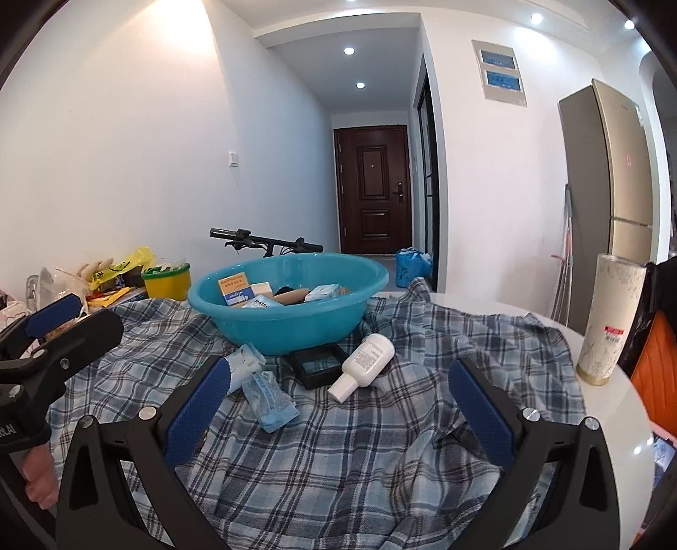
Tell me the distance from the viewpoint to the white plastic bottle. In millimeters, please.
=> 272 mm.
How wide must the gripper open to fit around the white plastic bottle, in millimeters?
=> 39 mm.
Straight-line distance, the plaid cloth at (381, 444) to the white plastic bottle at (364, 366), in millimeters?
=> 90 mm.
